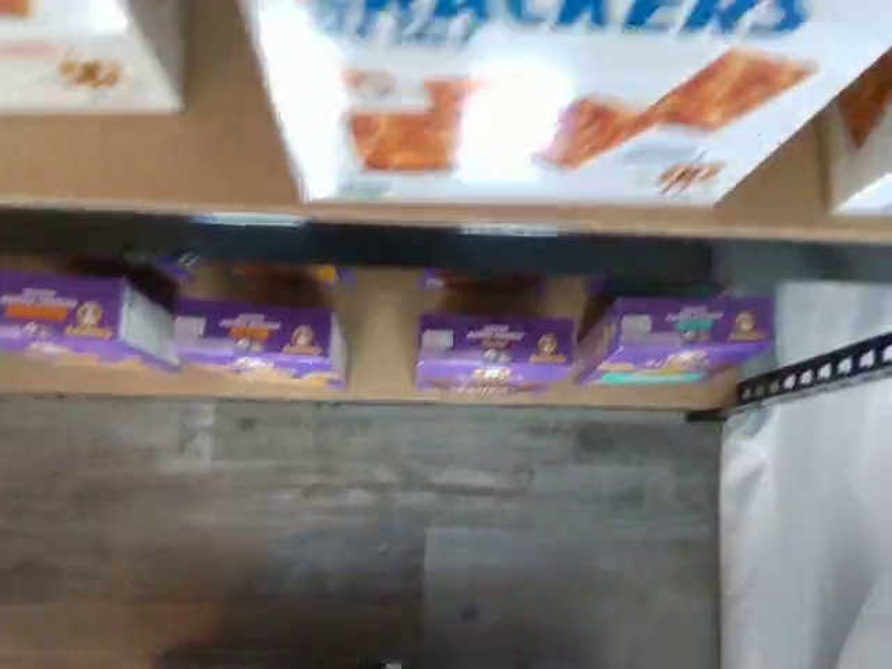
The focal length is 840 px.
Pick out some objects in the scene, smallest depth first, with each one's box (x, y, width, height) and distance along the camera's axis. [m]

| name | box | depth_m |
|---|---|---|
| white cracker box | [243, 0, 649, 205] | 0.210 |
| white cracker box | [0, 0, 184, 113] | 0.249 |
| white cracker box | [825, 52, 67, 163] | 0.274 |
| purple snack box | [0, 270, 178, 99] | 0.725 |
| purple snack box | [176, 300, 170, 87] | 0.732 |
| purple snack box | [417, 312, 157, 82] | 0.738 |
| purple snack box | [576, 297, 198, 88] | 0.750 |
| purple snack box | [153, 256, 202, 31] | 0.909 |
| purple snack box | [420, 268, 126, 22] | 0.910 |
| purple snack box | [230, 263, 125, 24] | 0.918 |

